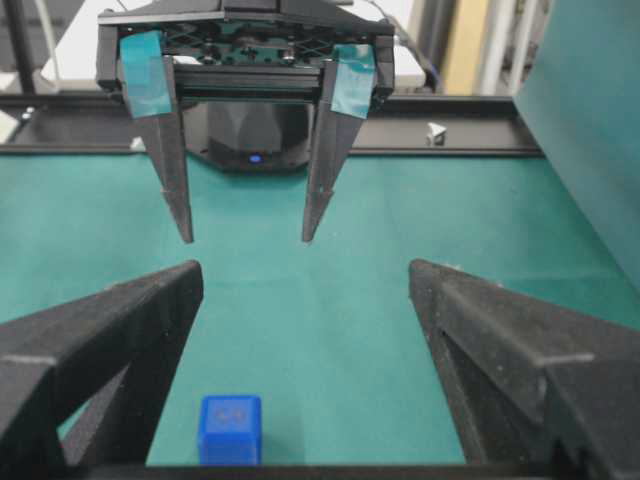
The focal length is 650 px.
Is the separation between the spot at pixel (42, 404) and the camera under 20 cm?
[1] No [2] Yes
[2] Yes

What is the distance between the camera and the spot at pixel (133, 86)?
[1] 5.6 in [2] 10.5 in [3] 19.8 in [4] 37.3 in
[2] 10.5 in

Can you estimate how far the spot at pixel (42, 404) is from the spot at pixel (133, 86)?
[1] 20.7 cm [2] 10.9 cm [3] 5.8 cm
[1] 20.7 cm

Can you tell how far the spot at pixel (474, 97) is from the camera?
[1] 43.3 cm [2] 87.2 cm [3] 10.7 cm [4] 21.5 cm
[2] 87.2 cm

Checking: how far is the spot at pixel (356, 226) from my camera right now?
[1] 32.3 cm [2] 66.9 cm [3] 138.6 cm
[2] 66.9 cm

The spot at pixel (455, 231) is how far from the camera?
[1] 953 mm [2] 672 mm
[2] 672 mm

